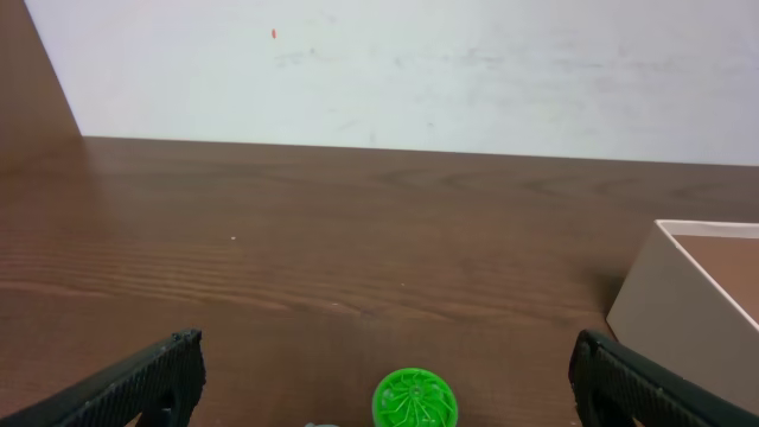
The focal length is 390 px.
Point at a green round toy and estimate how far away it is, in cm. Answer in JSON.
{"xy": [415, 401], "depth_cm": 22.9}
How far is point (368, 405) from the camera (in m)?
0.257
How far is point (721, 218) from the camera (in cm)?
46.3
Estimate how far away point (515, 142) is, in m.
0.588
